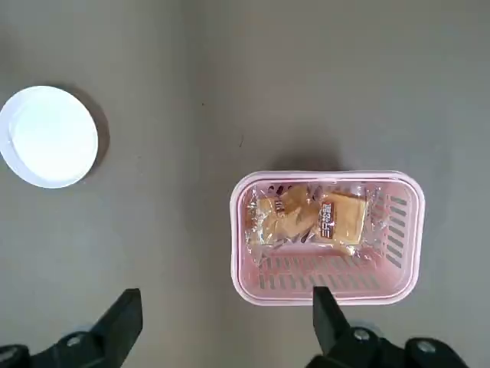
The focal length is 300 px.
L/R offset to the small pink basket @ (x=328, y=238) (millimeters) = 137 right
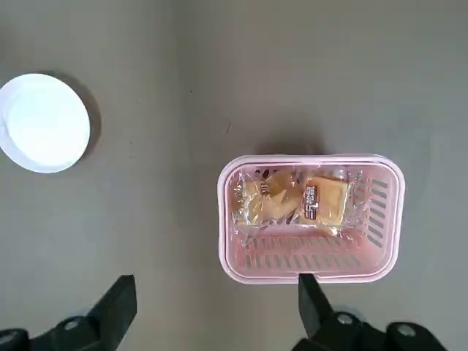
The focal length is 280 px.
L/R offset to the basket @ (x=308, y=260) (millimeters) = 134 right
